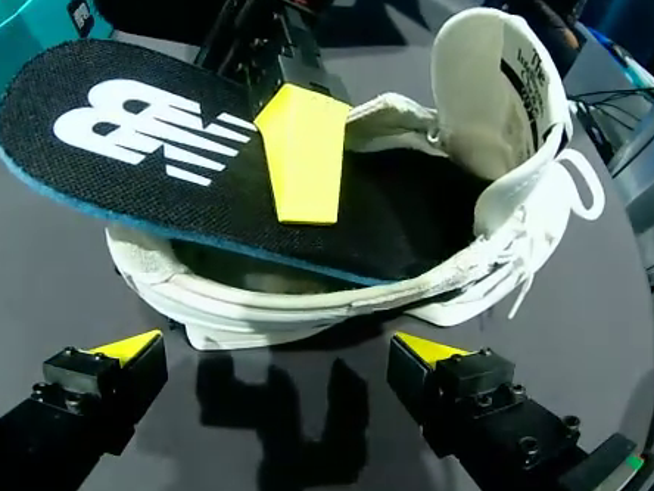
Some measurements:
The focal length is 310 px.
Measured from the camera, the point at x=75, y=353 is six centimetres away.
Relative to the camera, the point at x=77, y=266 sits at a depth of eighteen centimetres.
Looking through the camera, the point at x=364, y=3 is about thirty-three centimetres away.
